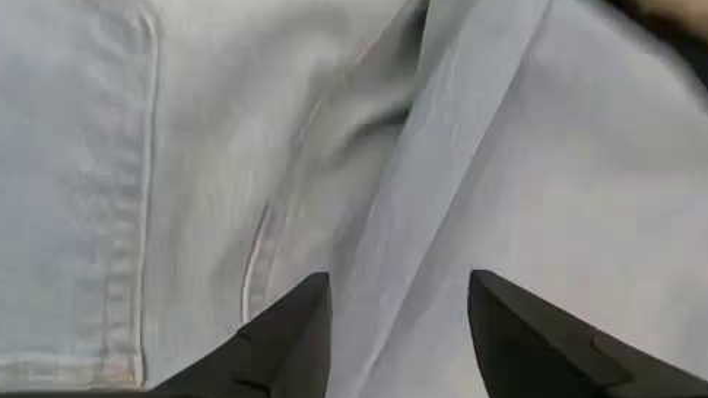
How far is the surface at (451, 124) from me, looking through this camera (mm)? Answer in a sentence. From where the picture was taken, the surface at (451, 124) is about 177 mm away.
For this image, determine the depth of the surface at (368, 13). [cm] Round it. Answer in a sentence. The surface at (368, 13) sits 18 cm from the camera.
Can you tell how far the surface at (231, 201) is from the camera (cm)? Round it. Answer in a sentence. Measured from the camera, the surface at (231, 201) is 16 cm away.
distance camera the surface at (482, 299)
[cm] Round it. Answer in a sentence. From the lens, the surface at (482, 299) is about 10 cm away.
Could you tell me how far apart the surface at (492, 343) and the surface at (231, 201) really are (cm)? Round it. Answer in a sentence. The Euclidean distance from the surface at (492, 343) to the surface at (231, 201) measures 10 cm.
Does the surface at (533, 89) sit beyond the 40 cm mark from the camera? No.
